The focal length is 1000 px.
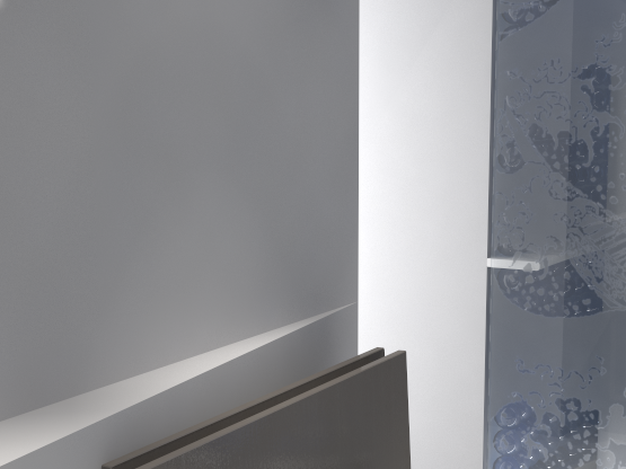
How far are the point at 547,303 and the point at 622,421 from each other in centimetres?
44

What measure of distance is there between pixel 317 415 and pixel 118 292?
1.73 ft

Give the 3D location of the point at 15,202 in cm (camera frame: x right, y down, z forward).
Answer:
(-50, -5, 164)

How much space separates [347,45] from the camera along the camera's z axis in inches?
103

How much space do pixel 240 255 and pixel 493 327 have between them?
156 centimetres

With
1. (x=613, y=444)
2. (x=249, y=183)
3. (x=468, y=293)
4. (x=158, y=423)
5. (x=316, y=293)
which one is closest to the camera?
(x=158, y=423)

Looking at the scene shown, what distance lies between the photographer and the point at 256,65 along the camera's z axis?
2.25m

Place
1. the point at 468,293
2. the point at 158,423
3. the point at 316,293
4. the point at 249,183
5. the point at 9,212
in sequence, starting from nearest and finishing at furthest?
the point at 9,212 → the point at 158,423 → the point at 249,183 → the point at 316,293 → the point at 468,293

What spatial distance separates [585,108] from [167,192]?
1.80 metres

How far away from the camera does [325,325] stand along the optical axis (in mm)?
2534

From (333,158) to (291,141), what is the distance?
21cm

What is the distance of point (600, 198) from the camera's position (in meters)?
3.33

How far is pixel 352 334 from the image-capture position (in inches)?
107

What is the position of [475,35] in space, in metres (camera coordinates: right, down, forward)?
(0.55, -0.68, 3.50)

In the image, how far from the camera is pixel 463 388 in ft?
12.0

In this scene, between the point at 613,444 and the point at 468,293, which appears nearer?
the point at 613,444

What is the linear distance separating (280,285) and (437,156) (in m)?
1.39

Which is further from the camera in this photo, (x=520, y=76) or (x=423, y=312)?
(x=423, y=312)

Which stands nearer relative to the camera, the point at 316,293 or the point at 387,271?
the point at 316,293

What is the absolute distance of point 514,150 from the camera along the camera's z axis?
11.3ft

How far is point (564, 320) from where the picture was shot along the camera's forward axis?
3430 millimetres

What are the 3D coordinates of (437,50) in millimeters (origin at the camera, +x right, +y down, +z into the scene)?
(430, -645, 3579)

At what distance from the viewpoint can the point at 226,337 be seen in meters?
2.20
